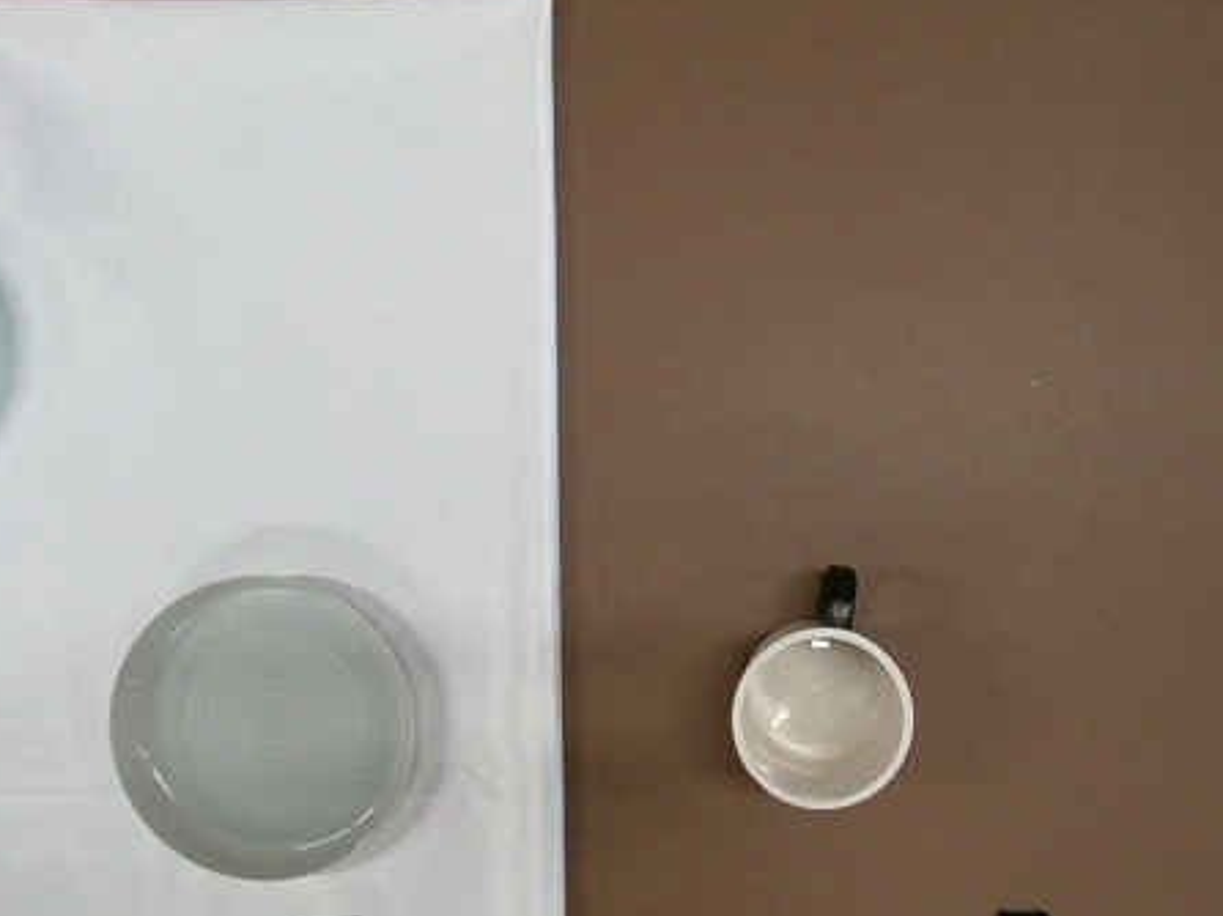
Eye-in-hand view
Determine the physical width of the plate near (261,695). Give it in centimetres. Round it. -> 18 cm
